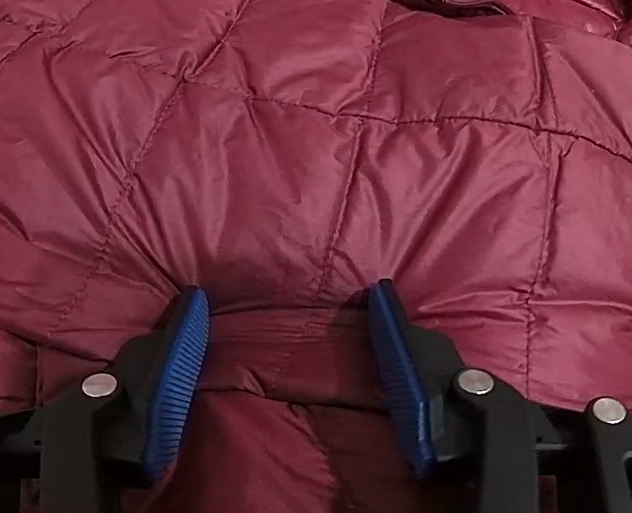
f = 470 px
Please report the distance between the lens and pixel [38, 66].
5.1 inches.
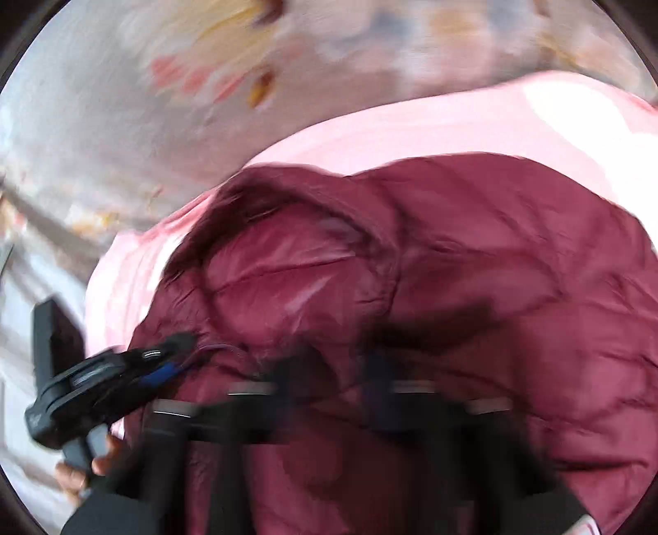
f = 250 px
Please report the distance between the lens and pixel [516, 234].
3.6 inches.
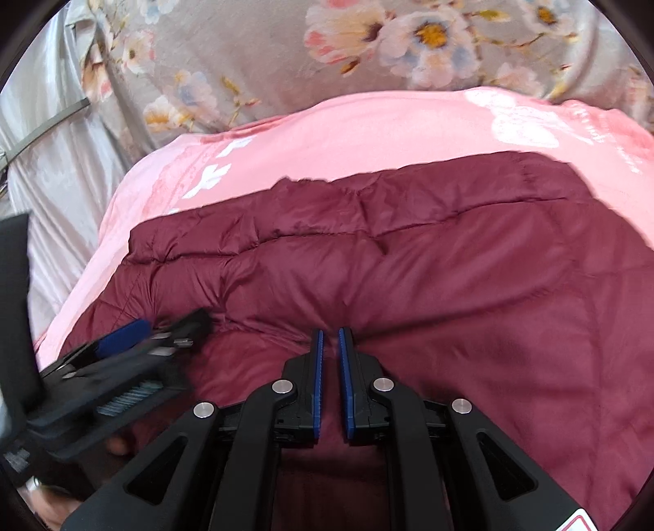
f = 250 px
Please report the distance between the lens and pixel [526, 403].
2.6 inches.
